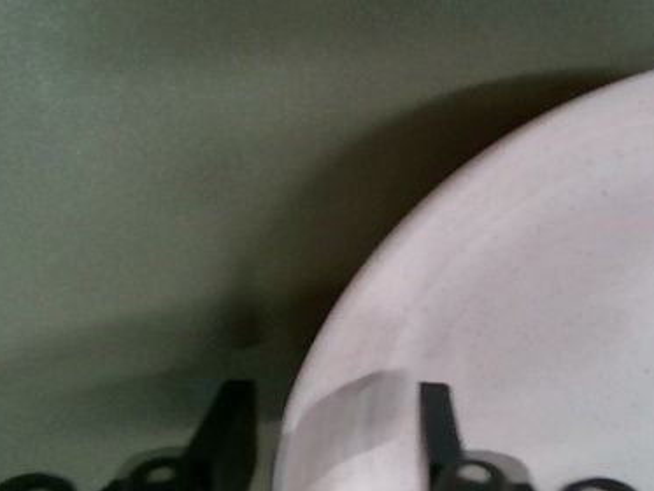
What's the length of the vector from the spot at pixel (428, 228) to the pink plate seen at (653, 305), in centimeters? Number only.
6.7
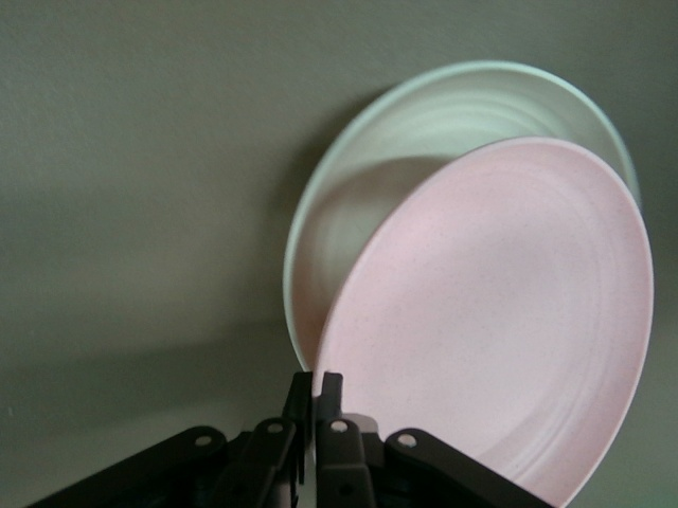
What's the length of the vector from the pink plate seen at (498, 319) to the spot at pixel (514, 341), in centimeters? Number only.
1.8
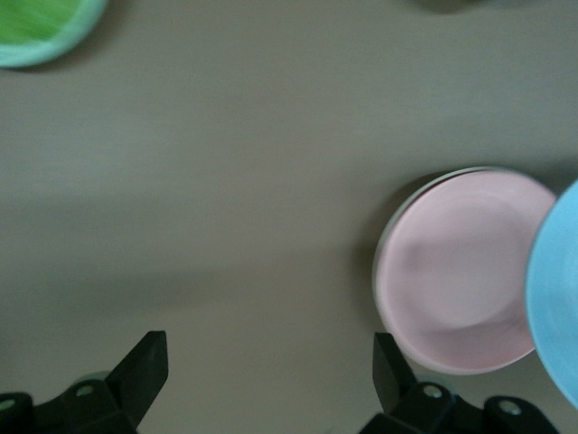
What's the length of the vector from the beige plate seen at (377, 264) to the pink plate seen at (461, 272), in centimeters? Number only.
9.2
